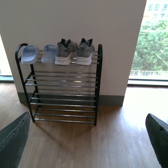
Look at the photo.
Is the spot at pixel column 24, row 140 nearer the camera than the spot at pixel column 100, row 127 is? Write 1 for yes and 0 for no.
=> 1
Quick one: the spot at pixel column 128, row 61 nearer the lens than the spot at pixel column 54, row 48? Write 1 for yes and 0 for no.
=> 0
What depth would a depth sensor at the camera report for the spot at pixel column 94, row 107? Give it in cm. No need to be exact. Answer in a sentence.
=> Looking through the camera, the spot at pixel column 94, row 107 is about 118cm away.
Depth reading at the spot at pixel column 118, row 137? Give it in cm. No need to be exact. Answer in a sentence.
=> The spot at pixel column 118, row 137 has a depth from the camera of 95cm.
Is the spot at pixel column 8, row 116 less than 200cm out from the lens? Write 1 for yes and 0 for no.
=> 1
How far off is the spot at pixel column 8, row 116 from the spot at pixel column 94, row 107? Give it in cm. No need to be exact. Answer in a sentence.
=> The spot at pixel column 94, row 107 and the spot at pixel column 8, row 116 sit about 71cm from each other.
